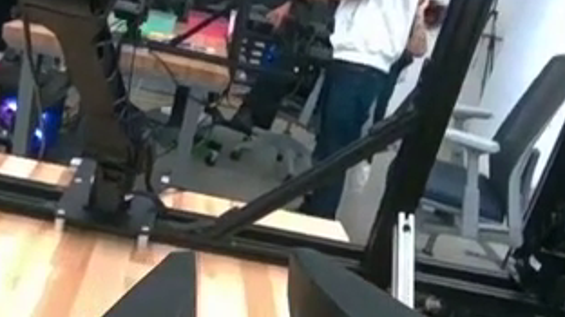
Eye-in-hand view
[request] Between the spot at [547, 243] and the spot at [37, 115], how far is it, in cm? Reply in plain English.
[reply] From the spot at [37, 115] to the spot at [547, 243] it is 175.5 cm.
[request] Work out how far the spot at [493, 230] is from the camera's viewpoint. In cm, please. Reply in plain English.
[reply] Looking through the camera, the spot at [493, 230] is about 231.8 cm away.
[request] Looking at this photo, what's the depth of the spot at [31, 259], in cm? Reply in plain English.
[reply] The camera sees the spot at [31, 259] at a depth of 62.1 cm.
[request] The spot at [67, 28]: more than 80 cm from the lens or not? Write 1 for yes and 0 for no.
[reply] 0
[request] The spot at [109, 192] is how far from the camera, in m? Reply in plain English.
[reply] From where the picture was taken, the spot at [109, 192] is about 0.719 m away.
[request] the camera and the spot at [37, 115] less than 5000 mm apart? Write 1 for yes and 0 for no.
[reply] 1
